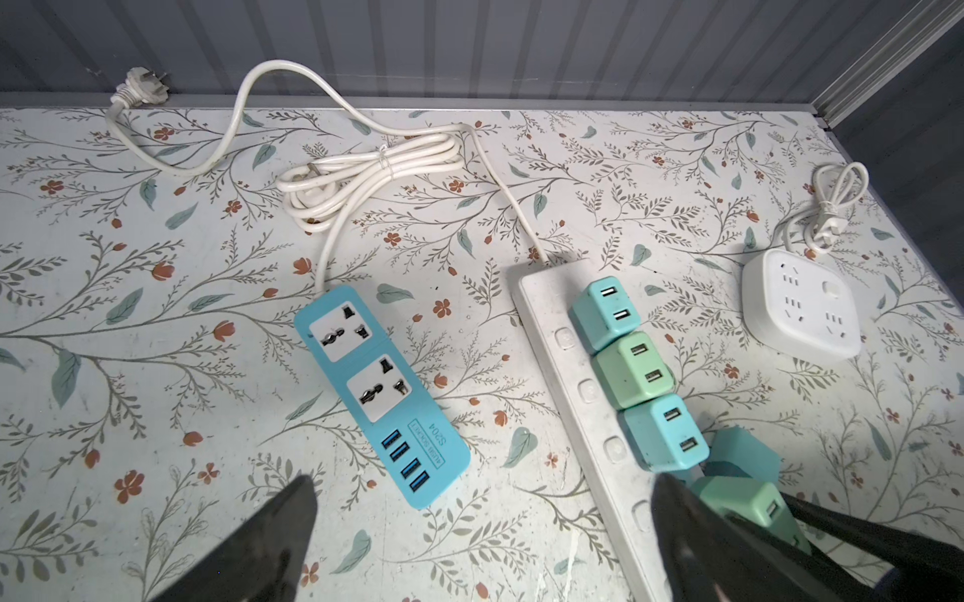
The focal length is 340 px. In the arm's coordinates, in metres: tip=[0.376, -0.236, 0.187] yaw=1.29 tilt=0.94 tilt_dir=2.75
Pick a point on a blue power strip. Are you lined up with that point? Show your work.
Blue power strip: at (380, 390)
Where the gripper would land if it went straight down: (447, 490)
Gap right in the image ≈ -0.049 m
Gap up in the image ≈ 0.059 m
Image right, in the arm's axes = (cos(yaw), sin(yaw)) = (cos(1.29), sin(1.29)) = (0.277, 0.961)
Image up, in the arm's axes = (-sin(yaw), cos(yaw)) = (-0.961, 0.277)
Move = gap right × image right + gap up × image up = -0.049 × (0.277, 0.961) + 0.059 × (-0.961, 0.277) = (-0.070, -0.031) m
Goal = tip + move = (0.376, -0.236) + (-0.070, -0.031) = (0.306, -0.267) m
Distance to move = √((-0.070)² + (-0.031)²) = 0.077 m
Lined up (within 0.02 m)? 0.077 ≥ 0.02, so no
